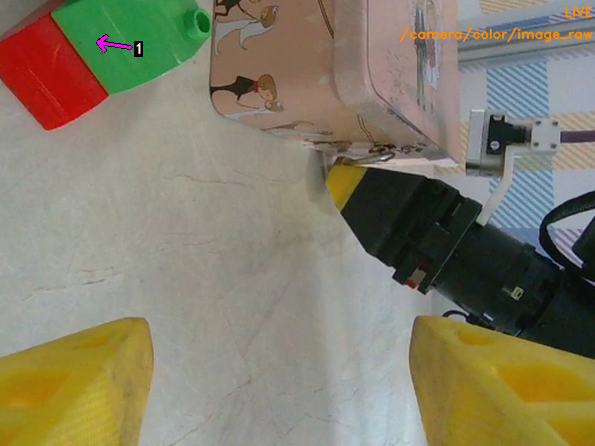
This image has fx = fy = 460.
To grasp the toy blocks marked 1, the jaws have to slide left.
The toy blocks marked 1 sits one hundred forty-three millimetres from the camera.
